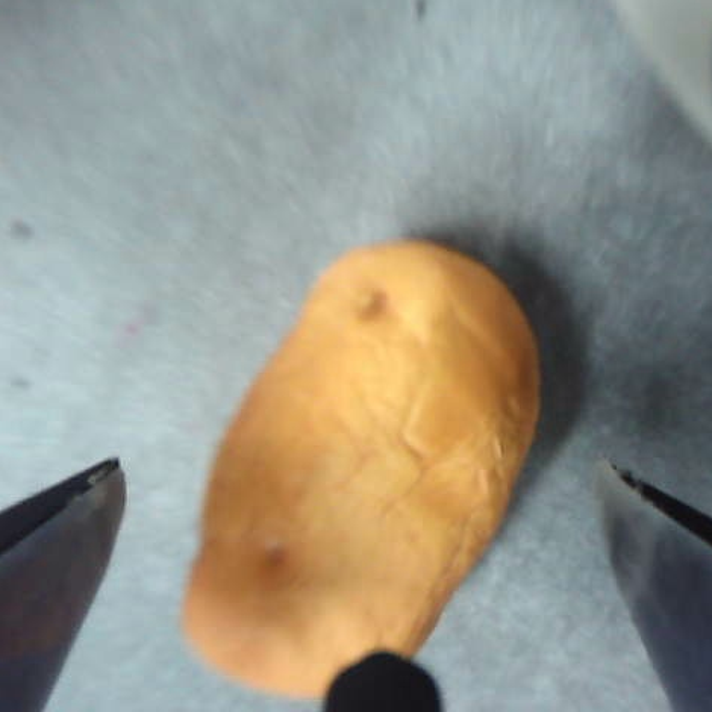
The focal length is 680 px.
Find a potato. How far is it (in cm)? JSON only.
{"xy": [367, 465], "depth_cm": 11.6}
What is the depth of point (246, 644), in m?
0.122
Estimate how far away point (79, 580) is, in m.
0.112
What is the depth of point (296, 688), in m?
0.121
